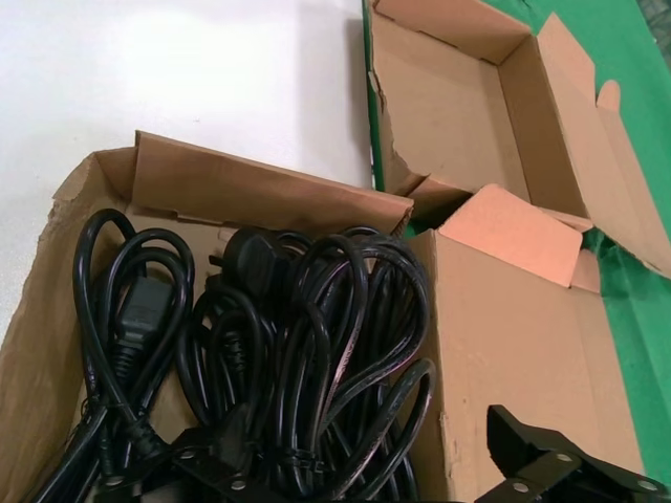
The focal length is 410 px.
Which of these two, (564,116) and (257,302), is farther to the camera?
(564,116)

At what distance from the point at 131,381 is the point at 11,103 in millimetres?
199

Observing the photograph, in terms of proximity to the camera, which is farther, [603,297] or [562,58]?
[562,58]

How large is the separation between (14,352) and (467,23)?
0.47 m

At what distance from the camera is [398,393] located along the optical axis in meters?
0.18

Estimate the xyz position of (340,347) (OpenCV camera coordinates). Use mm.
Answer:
(1, 44, 194)

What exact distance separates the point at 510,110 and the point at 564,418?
0.32 meters

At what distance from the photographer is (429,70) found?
0.42 metres

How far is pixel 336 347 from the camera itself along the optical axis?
0.638 ft

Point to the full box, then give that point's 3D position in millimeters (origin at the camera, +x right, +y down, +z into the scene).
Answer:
(504, 336), at (125, 62, 306)

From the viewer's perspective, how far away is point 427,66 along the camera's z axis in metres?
0.42

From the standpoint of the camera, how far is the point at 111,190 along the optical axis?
23.2 centimetres

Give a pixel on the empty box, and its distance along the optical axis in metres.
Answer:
(472, 104), 0.433 metres

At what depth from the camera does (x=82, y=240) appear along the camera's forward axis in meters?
0.19

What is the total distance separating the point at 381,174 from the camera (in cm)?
33.1

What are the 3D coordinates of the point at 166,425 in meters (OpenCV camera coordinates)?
(-0.092, 0.092, 0.218)

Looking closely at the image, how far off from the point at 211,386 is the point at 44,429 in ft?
0.24

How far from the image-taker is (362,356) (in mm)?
229

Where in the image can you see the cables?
(263,347)

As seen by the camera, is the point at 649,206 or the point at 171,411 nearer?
the point at 171,411
